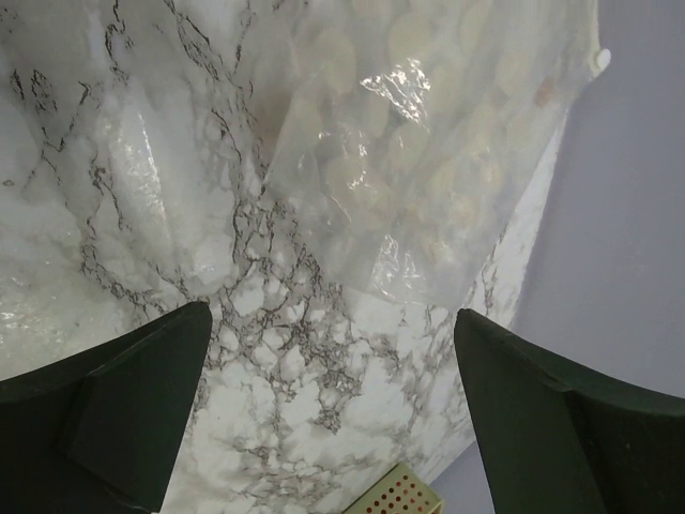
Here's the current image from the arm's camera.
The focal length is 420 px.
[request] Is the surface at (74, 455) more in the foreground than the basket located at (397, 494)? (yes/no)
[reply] Yes
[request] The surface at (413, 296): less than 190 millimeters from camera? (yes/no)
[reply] No
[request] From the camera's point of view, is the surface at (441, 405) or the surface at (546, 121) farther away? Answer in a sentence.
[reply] The surface at (441, 405), it's more distant.
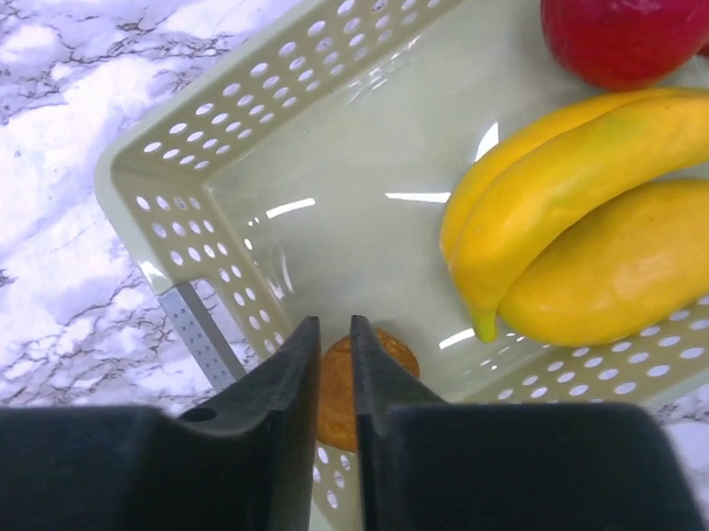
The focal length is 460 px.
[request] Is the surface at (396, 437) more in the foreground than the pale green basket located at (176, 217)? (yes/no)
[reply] Yes
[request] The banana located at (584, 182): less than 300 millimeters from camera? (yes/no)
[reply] Yes
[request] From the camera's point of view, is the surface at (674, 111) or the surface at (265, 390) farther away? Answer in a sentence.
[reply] The surface at (674, 111), it's more distant.
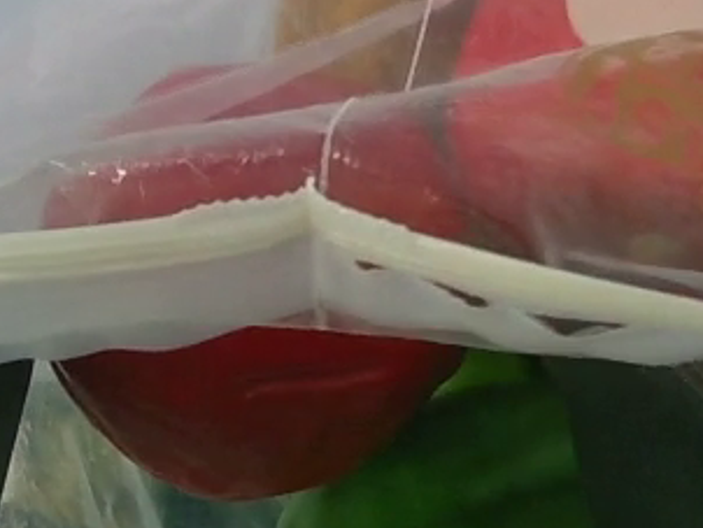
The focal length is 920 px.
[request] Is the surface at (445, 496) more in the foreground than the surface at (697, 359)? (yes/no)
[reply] No
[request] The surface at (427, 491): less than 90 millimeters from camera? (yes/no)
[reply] No
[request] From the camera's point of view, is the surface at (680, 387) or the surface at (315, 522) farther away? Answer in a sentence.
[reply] The surface at (315, 522), it's more distant.
